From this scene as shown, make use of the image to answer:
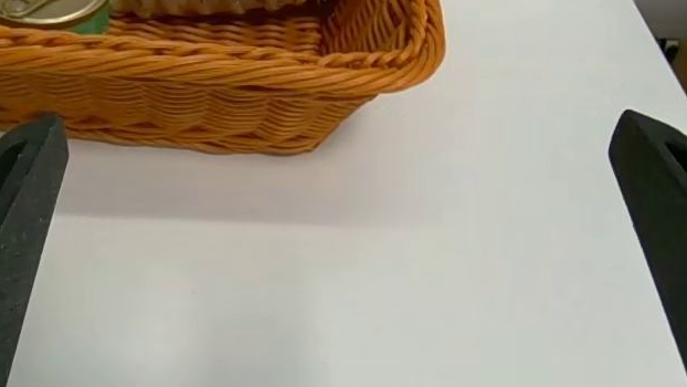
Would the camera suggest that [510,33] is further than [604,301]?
Yes

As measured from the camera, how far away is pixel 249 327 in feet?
1.000

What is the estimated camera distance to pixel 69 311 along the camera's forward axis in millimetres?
291

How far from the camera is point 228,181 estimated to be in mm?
352

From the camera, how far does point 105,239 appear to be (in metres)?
0.317

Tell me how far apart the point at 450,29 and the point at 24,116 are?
263 mm

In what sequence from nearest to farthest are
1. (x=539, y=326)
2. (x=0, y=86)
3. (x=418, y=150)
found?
(x=0, y=86)
(x=539, y=326)
(x=418, y=150)

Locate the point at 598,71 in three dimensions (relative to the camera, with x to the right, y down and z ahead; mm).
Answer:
(156, -76, 461)

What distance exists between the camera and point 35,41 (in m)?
0.254

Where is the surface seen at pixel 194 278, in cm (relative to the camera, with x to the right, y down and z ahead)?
(-6.6, 3.7, 31.5)

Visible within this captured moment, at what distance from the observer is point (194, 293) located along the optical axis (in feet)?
1.014

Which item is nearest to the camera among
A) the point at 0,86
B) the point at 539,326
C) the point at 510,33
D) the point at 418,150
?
the point at 0,86

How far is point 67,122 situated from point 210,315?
11.7 cm

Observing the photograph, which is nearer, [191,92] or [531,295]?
[191,92]

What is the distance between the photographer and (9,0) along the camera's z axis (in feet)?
1.046

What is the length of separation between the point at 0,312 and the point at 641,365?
0.305 metres

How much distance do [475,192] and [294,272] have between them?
0.365 ft

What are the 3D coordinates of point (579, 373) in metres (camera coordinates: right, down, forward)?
(0.101, 0.078, 0.325)

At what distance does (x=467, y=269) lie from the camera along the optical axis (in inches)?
13.73

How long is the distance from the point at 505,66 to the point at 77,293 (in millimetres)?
285

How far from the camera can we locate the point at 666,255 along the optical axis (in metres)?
0.114

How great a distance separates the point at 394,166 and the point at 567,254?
0.095 m

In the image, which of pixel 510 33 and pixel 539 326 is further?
pixel 510 33
